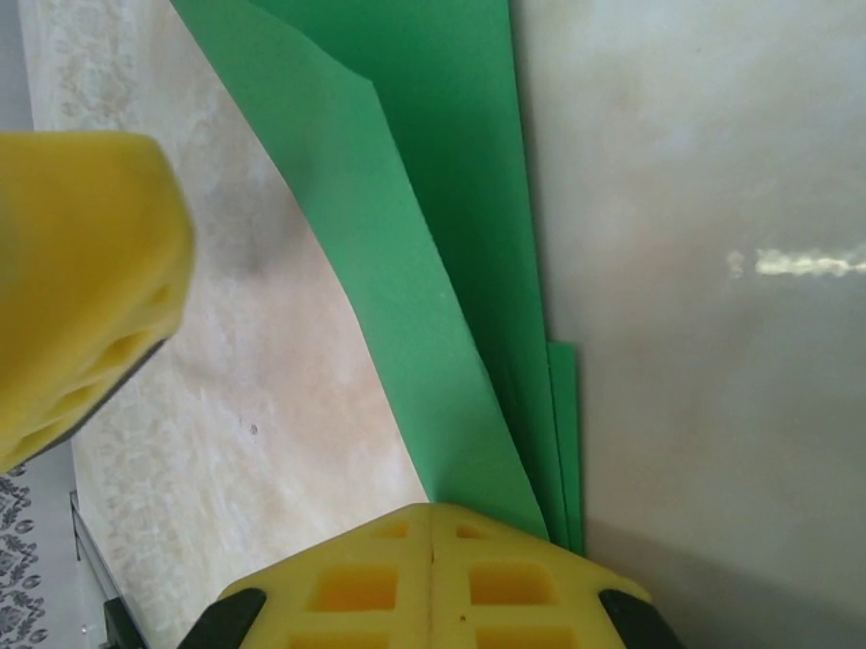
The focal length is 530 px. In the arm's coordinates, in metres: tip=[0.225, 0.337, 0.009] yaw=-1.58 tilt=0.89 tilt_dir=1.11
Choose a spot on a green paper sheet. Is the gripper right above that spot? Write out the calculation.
Green paper sheet: at (563, 358)
Spot straight below the gripper: (461, 520)
Gap right in the image ≈ 0.023 m
Gap up in the image ≈ 0.033 m
Image right, in the arm's axes = (cos(yaw), sin(yaw)) = (cos(-1.58), sin(-1.58)) = (-0.009, -1.000)
Image up, in the arm's axes = (-sin(yaw), cos(yaw)) = (1.000, -0.009)
Move = gap right * image right + gap up * image up = 0.023 * (-0.009, -1.000) + 0.033 * (1.000, -0.009) = (0.033, -0.023) m
Goal = tip + move = (0.225, 0.337) + (0.033, -0.023) = (0.258, 0.314) m
Length of the move = sqrt(0.033^2 + (-0.023)^2) = 0.040 m
Lined up (within 0.02 m)? 0.040 >= 0.02, so no
